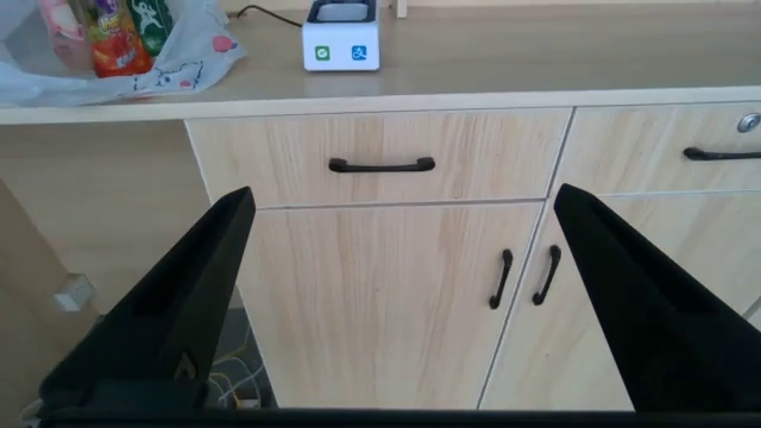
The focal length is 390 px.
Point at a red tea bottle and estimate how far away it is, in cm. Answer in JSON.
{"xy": [117, 36], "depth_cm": 43.9}
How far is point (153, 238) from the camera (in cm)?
117.6
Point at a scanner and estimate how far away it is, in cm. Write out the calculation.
Position in the image: (341, 42)
Edge pixels: (302, 35), (378, 35)
Size in the image = 378 - 302 = 76 px
Physical size ≈ 9.3 cm
Distance from the camera = focal length * physical size / size in the image = 390 * 9.3 / 76 = 47.7 cm
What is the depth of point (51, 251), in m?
1.196
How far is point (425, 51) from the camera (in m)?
0.577
